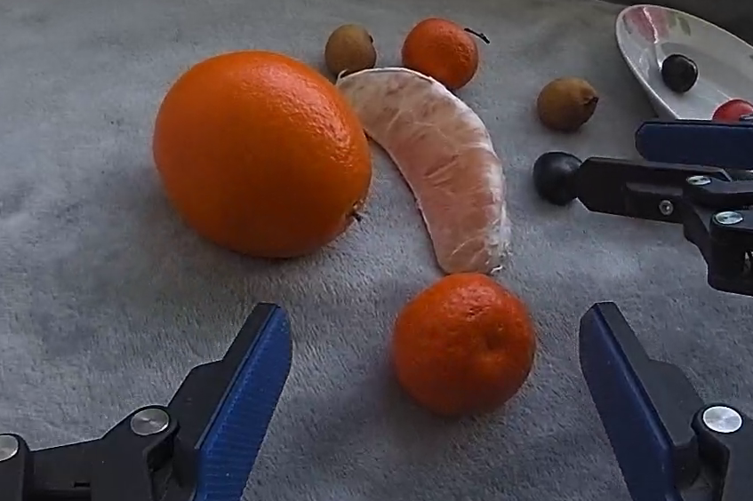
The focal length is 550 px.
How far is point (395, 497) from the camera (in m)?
0.129
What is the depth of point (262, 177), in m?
0.149
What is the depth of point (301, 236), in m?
0.162
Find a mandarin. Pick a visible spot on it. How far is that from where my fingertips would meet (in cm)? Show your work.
Where the fingertips would meet: pixel (435, 313), depth ≈ 13.1 cm
Mandarin: pixel (463, 345), depth ≈ 13.7 cm
Forward = object depth − fingertip depth = 13.7 − 13.1 = 0.6 cm
Right of the fingertips ≈ 0.7 cm
Down from the fingertips ≈ 1.1 cm
Distance = √(forward² + right² + down²) = √(0.6² + 0.7² + 1.1²) = 1.4 cm
